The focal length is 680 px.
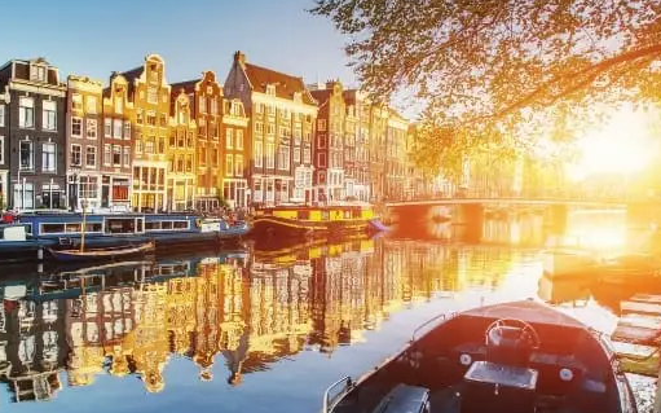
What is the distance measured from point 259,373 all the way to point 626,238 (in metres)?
41.3

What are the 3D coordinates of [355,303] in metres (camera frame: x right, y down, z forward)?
(1.08, 4.39, 30.91)

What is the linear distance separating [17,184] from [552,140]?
49222mm

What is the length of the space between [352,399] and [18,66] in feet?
175

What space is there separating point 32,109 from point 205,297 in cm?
3397

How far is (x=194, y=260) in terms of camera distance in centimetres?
4615

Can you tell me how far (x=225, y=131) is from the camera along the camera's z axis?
76846 mm

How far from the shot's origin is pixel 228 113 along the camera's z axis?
7713 centimetres

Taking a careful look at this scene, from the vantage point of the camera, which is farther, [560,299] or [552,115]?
[560,299]

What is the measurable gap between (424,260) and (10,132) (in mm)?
34547

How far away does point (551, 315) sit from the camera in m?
15.7

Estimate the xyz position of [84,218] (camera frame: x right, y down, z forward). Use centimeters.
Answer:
(-1603, 74, 4345)

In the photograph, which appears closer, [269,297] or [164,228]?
[269,297]

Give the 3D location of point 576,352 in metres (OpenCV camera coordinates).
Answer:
(5.18, 3.12, 14.91)

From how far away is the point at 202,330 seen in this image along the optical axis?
23435mm

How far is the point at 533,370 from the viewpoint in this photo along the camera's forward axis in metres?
12.0

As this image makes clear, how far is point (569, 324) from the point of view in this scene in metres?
15.2

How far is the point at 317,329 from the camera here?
24678 millimetres

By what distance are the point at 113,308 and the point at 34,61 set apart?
3692 cm

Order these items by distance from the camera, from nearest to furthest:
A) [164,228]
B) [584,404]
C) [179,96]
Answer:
[584,404] < [164,228] < [179,96]

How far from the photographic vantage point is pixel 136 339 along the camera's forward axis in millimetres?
21652

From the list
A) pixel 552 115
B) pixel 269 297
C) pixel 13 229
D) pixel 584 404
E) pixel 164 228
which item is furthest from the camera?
pixel 164 228

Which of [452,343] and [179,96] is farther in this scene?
[179,96]
